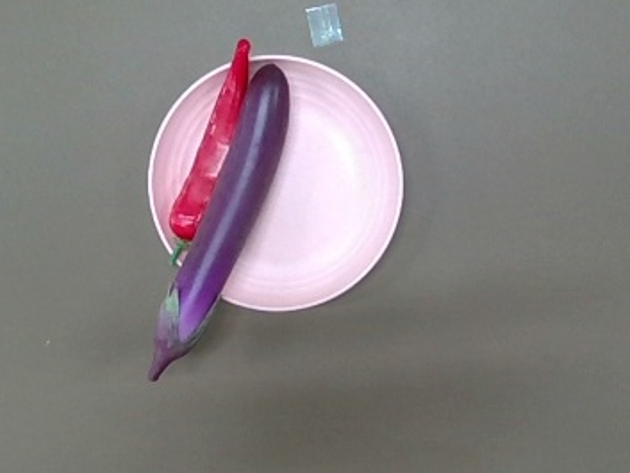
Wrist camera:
(1) please estimate depth for the surface at (x=480, y=81)
In inches, please.
Solution: Looks like 21.2 inches.
(2) The surface at (x=613, y=431) closer than 40 inches to the lens? (Y/N)
Solution: Y
(3) how far away is the surface at (x=84, y=211) from the camera in this shot
In inches, please.
Solution: About 22.5 inches.
